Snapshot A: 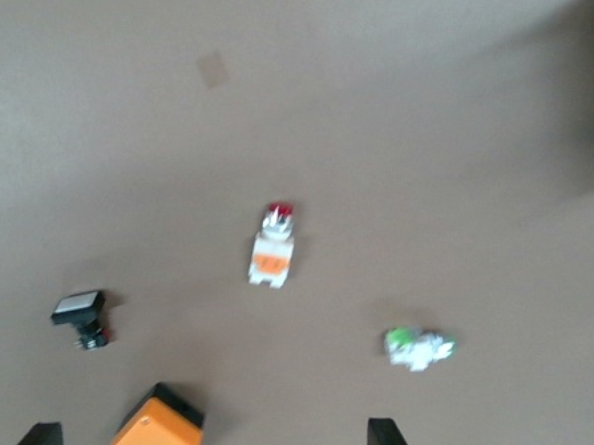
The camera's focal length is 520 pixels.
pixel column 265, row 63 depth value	48.1cm
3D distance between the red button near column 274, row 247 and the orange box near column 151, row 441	24.3cm
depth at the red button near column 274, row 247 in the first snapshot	50.0cm
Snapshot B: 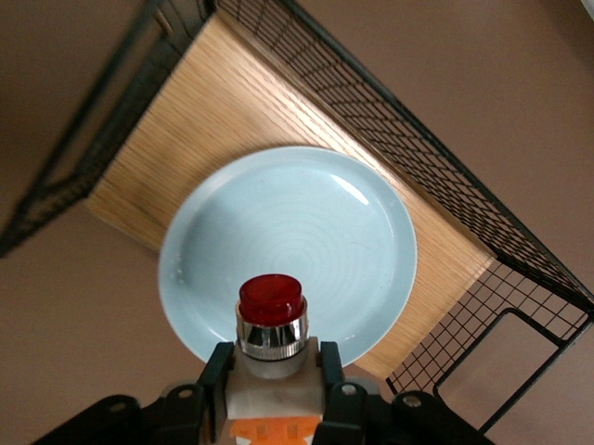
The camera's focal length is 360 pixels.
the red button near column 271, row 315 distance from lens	12.4cm
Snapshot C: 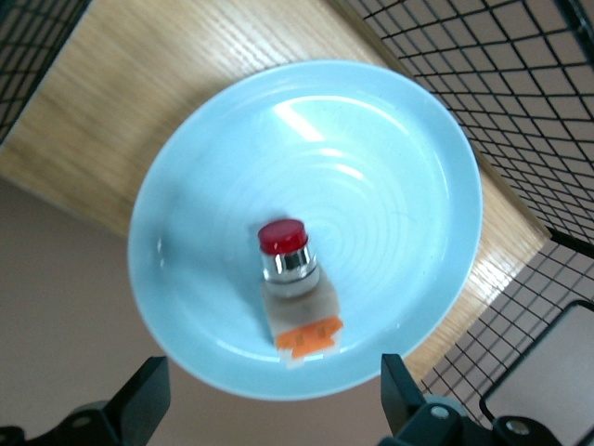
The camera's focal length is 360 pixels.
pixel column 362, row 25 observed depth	16.6cm
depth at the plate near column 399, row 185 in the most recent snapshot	19.9cm
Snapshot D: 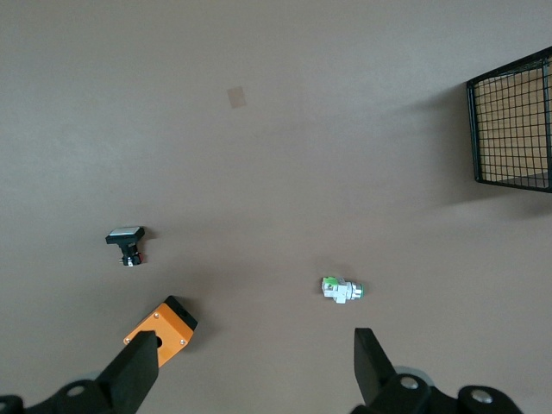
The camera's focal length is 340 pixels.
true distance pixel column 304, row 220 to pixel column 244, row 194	10.5cm
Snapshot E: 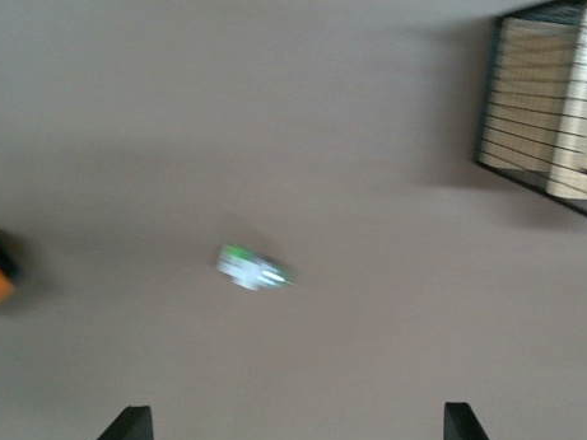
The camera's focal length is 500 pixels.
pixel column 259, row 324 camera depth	59.7cm
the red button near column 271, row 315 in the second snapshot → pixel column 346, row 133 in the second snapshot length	16.3cm
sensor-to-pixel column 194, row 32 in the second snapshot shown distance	22.3cm
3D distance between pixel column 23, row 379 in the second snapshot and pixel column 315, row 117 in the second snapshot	47.1cm
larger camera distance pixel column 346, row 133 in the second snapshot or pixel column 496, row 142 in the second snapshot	pixel column 496, row 142 in the second snapshot
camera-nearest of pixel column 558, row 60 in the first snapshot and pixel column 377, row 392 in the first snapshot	pixel column 558, row 60 in the first snapshot
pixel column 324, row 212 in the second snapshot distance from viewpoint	25.9cm
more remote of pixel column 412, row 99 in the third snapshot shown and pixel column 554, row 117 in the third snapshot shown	pixel column 412, row 99 in the third snapshot shown
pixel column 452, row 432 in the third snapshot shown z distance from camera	9.6cm
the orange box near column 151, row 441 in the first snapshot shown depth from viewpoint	51.9cm
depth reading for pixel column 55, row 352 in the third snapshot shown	36.1cm
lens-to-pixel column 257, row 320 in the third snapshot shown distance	20.6cm
